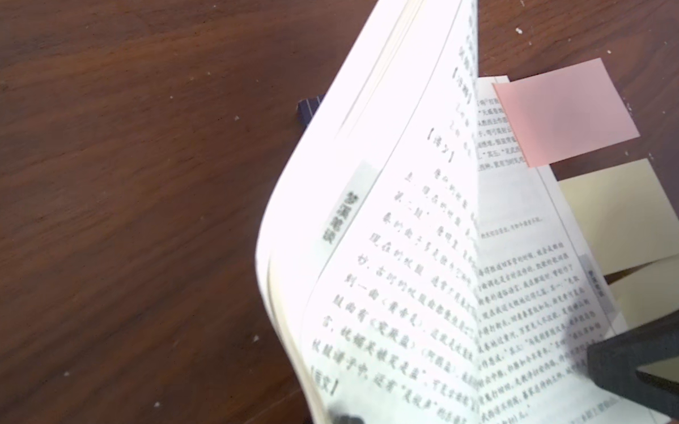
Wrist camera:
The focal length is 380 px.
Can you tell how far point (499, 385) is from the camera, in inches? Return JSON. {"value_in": 6.6}
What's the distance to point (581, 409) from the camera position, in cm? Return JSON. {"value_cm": 17.6}
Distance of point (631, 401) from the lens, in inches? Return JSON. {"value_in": 6.6}
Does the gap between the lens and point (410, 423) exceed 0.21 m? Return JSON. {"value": false}
